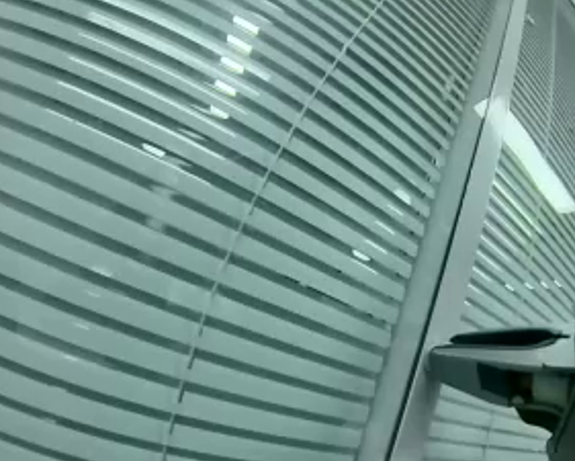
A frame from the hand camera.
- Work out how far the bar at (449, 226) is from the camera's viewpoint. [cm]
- 26.7 cm
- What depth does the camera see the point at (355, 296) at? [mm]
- 245 mm
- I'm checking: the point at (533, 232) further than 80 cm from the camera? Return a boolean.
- false
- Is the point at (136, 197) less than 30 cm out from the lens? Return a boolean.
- true
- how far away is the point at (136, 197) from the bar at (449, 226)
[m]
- 0.250 m
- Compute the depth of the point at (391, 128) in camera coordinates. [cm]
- 29.7 cm
